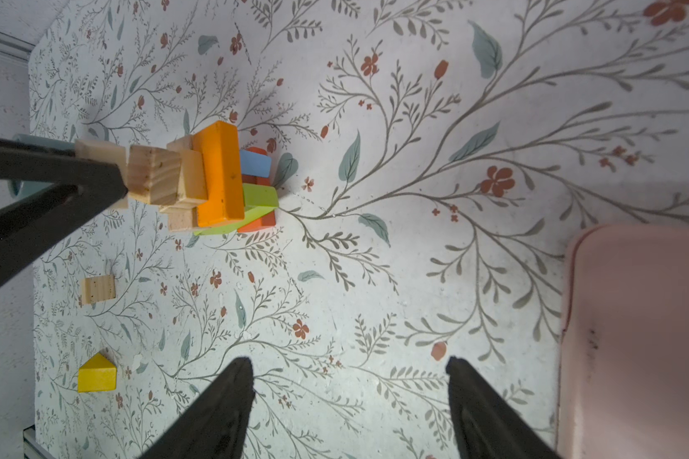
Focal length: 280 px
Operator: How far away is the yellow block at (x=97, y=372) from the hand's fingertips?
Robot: 43.5 centimetres
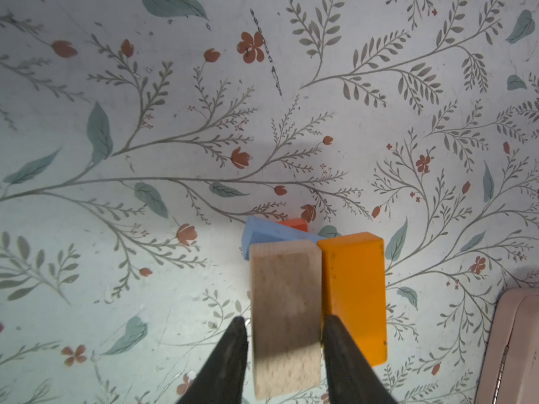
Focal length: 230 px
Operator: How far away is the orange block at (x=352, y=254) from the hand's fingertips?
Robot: 4.1 centimetres
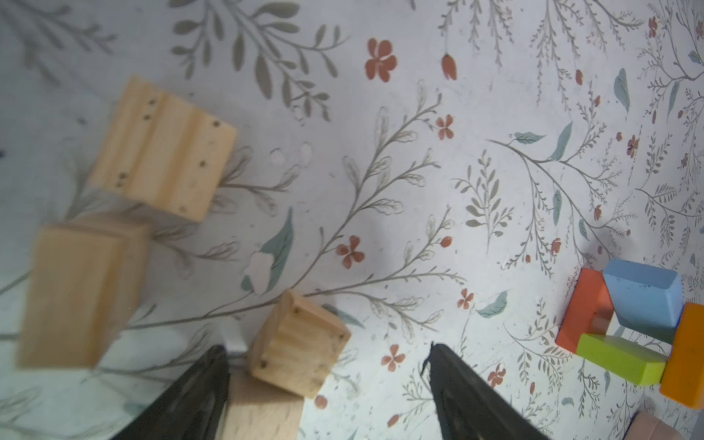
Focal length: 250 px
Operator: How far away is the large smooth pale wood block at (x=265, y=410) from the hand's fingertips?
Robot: 2.7 centimetres
